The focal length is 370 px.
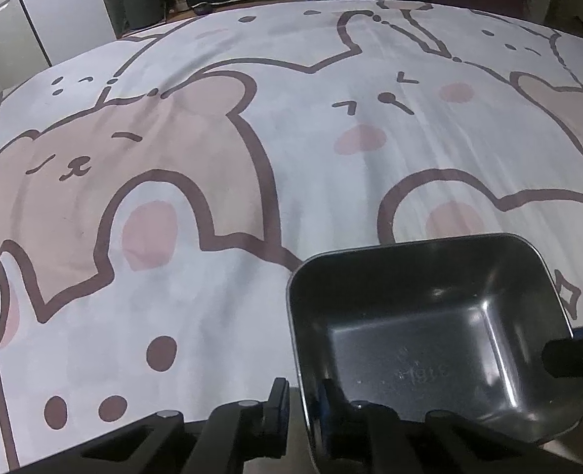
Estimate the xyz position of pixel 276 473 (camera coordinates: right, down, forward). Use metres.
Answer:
(-0.008, 0.116, 0.156)

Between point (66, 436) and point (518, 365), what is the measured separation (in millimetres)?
268

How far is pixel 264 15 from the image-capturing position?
1.499ft

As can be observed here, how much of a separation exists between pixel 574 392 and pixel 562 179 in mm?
215

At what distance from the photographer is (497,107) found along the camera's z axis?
0.32 m

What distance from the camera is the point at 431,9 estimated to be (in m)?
0.48

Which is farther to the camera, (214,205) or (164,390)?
(214,205)

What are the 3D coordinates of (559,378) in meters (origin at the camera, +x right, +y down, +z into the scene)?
(0.137, 0.066, 0.141)

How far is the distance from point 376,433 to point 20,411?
0.766ft

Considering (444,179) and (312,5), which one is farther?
(312,5)

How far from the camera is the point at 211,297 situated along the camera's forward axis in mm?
215

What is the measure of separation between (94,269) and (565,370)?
0.952ft

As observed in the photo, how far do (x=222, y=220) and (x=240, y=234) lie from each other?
18mm

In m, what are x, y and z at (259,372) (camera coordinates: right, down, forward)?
(-0.018, 0.072, 0.189)

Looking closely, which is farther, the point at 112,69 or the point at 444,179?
the point at 112,69

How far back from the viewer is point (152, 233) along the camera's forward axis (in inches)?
9.73

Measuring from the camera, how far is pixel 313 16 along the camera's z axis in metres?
0.45

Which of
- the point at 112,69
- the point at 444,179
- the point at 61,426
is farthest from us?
the point at 112,69

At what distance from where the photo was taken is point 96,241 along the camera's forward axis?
0.25 meters

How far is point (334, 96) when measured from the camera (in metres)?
0.33

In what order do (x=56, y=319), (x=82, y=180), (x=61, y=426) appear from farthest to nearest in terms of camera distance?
(x=82, y=180) → (x=56, y=319) → (x=61, y=426)

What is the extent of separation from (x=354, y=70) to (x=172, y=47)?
0.786 ft

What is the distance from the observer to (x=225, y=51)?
0.40m
